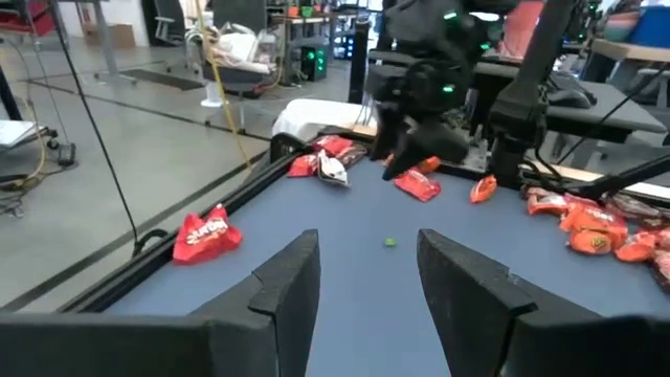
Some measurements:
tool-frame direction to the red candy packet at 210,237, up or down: Down
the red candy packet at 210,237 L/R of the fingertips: Left
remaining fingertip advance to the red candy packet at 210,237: 25.7 centimetres
